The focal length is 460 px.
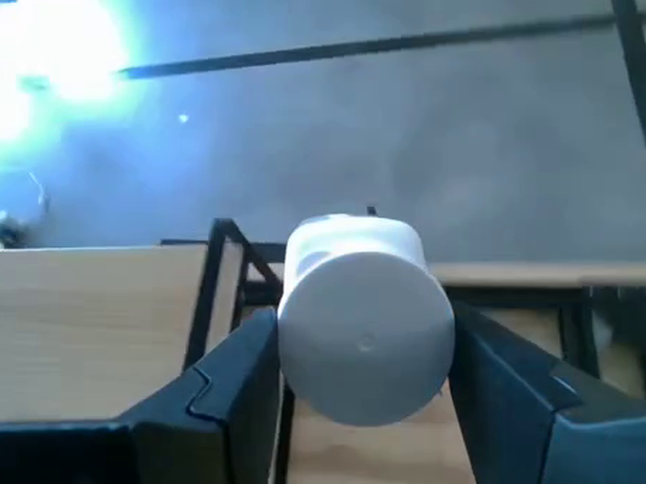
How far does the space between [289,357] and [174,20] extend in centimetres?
236.5

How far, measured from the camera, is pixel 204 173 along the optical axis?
1663 mm

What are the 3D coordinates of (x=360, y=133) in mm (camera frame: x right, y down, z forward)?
(130, -377, 1604)

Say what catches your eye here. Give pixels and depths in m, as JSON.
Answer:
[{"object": "white-capped medicine bottle", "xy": [367, 324], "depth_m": 0.096}, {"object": "white cap", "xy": [282, 346], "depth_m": 0.097}]

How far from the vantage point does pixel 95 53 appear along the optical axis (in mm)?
2113

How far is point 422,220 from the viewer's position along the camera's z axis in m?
1.415

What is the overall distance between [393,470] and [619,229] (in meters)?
1.240

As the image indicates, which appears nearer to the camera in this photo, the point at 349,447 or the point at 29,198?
the point at 349,447

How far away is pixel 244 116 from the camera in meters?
1.745

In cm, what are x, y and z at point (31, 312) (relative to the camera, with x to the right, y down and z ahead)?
(-20.4, 4.9, 31.7)

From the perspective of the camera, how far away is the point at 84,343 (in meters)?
0.297

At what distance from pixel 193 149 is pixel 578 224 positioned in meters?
1.321

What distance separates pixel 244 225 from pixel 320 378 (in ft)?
4.779

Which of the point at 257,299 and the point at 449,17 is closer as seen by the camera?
the point at 257,299

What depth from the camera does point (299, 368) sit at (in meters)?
0.098

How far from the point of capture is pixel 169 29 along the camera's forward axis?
2089 mm

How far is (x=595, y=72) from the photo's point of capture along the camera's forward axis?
154.1 centimetres

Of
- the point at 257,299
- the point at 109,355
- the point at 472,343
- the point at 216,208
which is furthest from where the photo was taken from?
the point at 216,208
